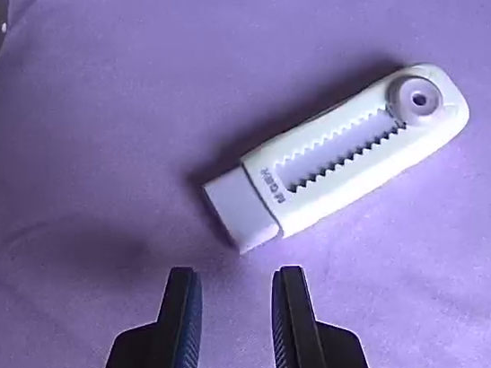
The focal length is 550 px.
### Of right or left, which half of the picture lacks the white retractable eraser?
left

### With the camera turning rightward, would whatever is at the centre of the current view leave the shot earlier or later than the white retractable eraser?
earlier

